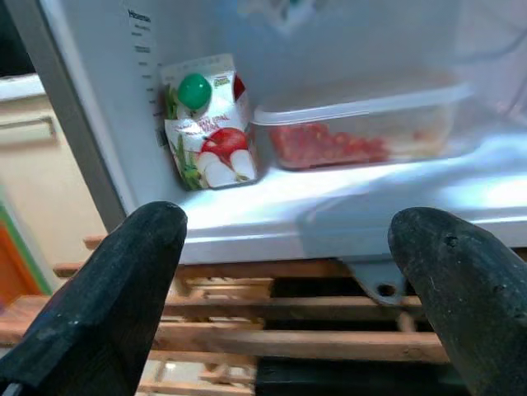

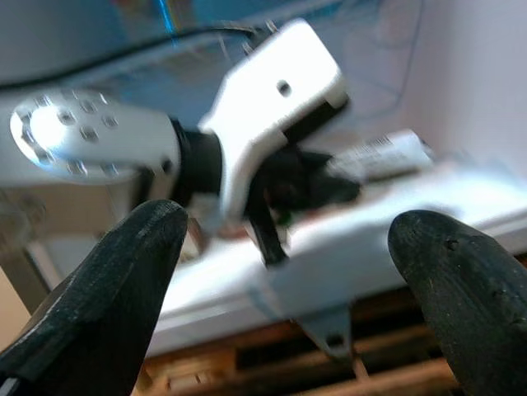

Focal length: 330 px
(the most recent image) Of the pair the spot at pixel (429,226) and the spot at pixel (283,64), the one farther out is the spot at pixel (283,64).
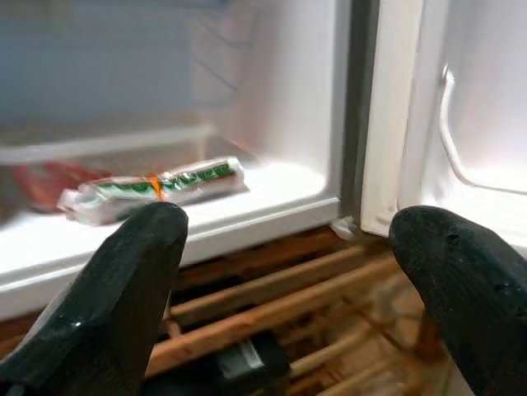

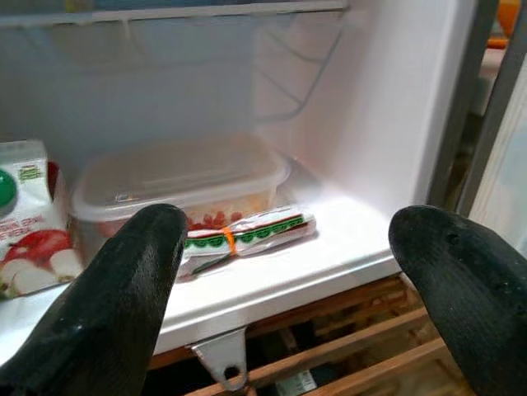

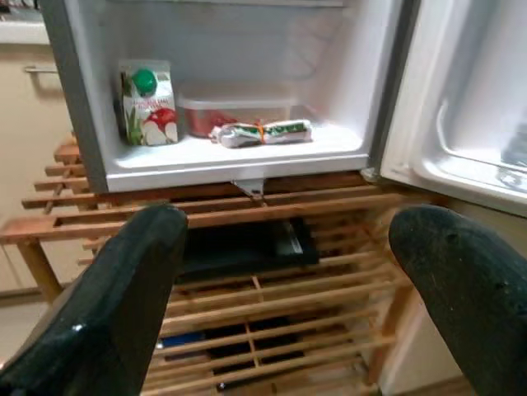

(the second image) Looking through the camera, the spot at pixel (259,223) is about 185 mm away.
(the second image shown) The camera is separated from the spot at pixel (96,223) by 144 mm.
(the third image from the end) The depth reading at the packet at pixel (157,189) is 264 mm.
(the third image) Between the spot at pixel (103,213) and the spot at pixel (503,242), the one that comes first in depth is the spot at pixel (503,242).
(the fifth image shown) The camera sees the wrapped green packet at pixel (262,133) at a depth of 484 mm.
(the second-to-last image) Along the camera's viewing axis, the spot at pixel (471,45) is 197 mm out.
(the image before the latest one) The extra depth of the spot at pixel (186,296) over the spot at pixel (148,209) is 153 mm.
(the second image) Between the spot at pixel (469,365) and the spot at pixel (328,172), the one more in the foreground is the spot at pixel (469,365).
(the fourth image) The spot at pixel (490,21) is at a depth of 190 mm.
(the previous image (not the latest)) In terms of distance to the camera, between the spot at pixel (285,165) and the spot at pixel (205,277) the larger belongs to the spot at pixel (285,165).
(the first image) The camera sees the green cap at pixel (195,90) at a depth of 266 mm.
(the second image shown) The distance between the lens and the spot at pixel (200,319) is 231 mm.
